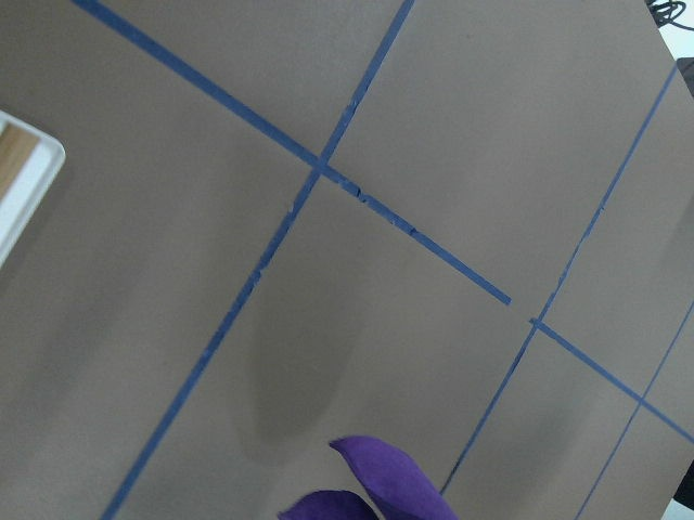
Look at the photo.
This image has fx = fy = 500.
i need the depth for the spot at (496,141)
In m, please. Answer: 0.540
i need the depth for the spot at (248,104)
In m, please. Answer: 0.386
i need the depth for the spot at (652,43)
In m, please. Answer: 0.647
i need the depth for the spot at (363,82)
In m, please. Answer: 0.436
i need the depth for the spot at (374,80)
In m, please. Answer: 0.440
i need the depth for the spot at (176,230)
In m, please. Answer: 0.382
